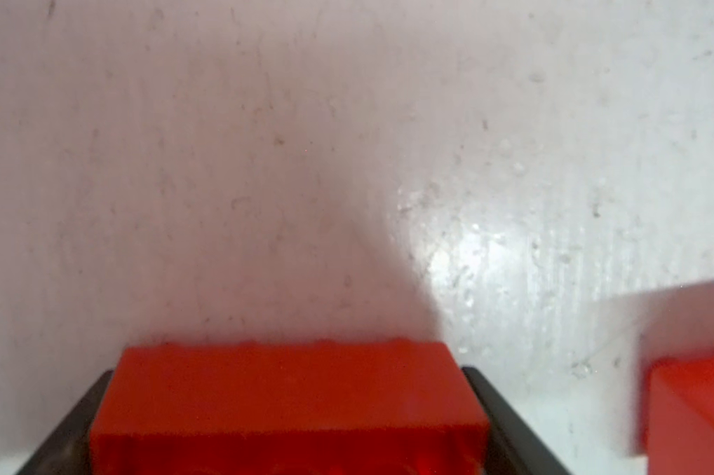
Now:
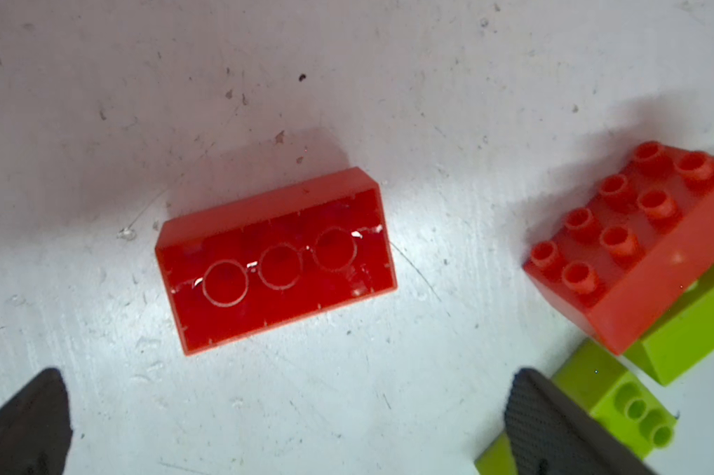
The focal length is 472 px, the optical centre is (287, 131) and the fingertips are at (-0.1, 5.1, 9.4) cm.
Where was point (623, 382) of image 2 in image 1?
out of view
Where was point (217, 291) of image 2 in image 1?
out of view
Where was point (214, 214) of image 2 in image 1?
out of view
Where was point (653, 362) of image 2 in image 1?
out of view
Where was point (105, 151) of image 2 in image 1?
[585, 260]
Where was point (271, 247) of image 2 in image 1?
out of view
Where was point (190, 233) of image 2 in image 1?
out of view
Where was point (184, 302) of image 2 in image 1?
out of view
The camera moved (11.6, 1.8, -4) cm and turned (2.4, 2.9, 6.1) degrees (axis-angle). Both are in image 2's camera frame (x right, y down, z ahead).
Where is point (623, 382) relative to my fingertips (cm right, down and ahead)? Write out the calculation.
Match in image 1: out of view, so can't triangulate
Estimated depth ≈ 16.1 cm
Right of the camera ≈ 11.5 cm
Down from the camera ≈ 8.0 cm
Offset = (right, down, depth) − fingertips = (11.5, 8.0, 16.1) − (-0.1, 5.1, 9.4) = (11.6, 2.9, 6.7) cm
Between the fingers? no
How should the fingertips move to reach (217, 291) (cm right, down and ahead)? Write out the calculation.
Match in image 1: out of view, so can't triangulate
Estimated depth ≈ 13.1 cm
Right of the camera ≈ -2.0 cm
Down from the camera ≈ 4.1 cm
Offset = (right, down, depth) − fingertips = (-2.0, 4.1, 13.1) − (-0.1, 5.1, 9.4) = (-1.9, -1.0, 3.7) cm
Between the fingers? no
